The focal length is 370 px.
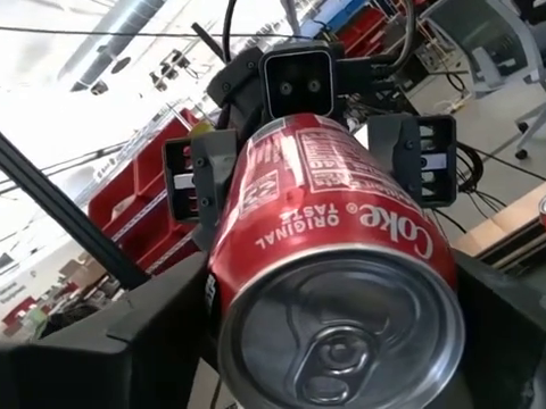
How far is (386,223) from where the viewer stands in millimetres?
76

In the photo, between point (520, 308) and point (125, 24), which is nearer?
point (520, 308)

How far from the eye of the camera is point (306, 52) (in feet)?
0.765

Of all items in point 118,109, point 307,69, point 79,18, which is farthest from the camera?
point 118,109

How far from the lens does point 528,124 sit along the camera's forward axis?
257.5 centimetres

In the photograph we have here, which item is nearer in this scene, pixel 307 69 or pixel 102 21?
pixel 307 69

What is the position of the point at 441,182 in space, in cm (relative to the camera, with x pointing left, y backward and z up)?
(-9.3, -20.1, 1.2)

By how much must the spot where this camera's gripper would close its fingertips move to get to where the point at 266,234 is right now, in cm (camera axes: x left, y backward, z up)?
(1.4, 2.8, 1.3)

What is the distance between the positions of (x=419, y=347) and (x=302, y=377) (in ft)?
0.087

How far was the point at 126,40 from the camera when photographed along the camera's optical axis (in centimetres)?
407.8

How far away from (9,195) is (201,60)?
2508 millimetres

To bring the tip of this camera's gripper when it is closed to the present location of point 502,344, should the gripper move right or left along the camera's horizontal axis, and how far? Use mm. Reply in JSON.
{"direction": "right", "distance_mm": 32}

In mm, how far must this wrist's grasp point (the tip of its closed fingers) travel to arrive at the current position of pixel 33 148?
4558

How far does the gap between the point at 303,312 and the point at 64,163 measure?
4.538 m

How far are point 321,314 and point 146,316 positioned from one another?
35 mm

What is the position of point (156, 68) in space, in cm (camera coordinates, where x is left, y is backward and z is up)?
(131.9, -421.0, 154.0)

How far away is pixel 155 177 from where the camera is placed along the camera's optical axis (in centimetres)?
273.2

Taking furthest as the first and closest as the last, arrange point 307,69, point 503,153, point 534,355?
point 503,153 → point 307,69 → point 534,355

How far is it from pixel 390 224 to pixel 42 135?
4.604 meters

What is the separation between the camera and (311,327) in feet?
0.254

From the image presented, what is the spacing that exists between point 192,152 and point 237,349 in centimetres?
15.9

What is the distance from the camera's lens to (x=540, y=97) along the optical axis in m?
2.801

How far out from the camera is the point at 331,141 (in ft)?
0.391

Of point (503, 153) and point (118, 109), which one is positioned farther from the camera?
point (118, 109)

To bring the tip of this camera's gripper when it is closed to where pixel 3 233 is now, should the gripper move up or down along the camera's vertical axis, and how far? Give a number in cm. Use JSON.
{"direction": "down", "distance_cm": 28.0}

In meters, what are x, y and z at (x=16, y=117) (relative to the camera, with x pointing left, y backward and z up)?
(2.584, -3.744, 0.876)

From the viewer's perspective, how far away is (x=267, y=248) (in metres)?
0.077
